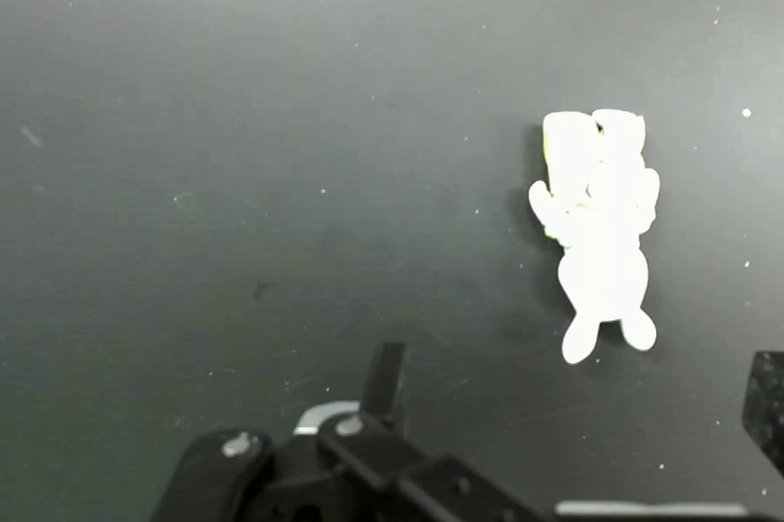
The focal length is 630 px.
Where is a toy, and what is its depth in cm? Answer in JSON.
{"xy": [603, 243], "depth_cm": 23.8}
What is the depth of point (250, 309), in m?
0.28
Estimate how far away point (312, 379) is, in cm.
28.7
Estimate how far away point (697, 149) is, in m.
0.25
